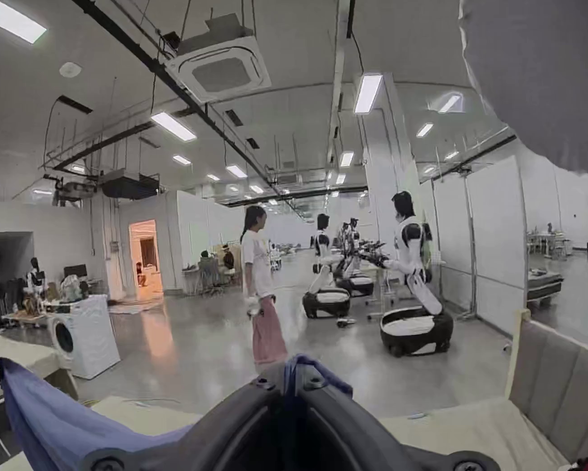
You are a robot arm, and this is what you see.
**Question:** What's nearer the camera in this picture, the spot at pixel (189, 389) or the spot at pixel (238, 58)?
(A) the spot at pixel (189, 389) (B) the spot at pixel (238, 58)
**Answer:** (A)

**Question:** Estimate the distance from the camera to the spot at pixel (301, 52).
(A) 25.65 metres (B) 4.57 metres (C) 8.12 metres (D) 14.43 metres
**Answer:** (B)

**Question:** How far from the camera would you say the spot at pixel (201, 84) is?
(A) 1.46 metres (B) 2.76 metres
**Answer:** (B)

